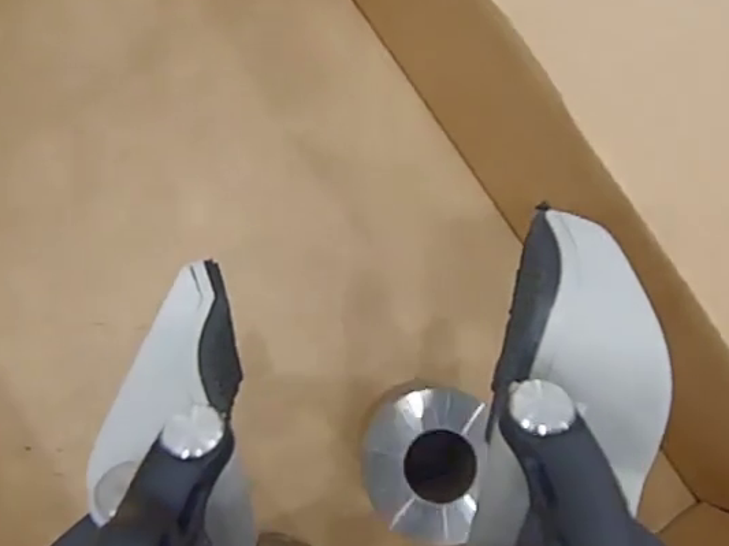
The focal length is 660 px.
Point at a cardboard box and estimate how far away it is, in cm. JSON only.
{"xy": [22, 13], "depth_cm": 21.9}
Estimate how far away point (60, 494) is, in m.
0.201
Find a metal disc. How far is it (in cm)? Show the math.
Location: (423, 449)
Edge pixels: (410, 537), (433, 385)
Span in the image = sqrt((433 - 410)^2 + (537 - 385)^2) = 154 px
Physical span ≈ 4.6 cm
Depth = focal length * physical span / span in the image = 660 * 4.6 / 154 = 19.7 cm
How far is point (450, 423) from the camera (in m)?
0.201
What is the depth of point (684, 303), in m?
0.155
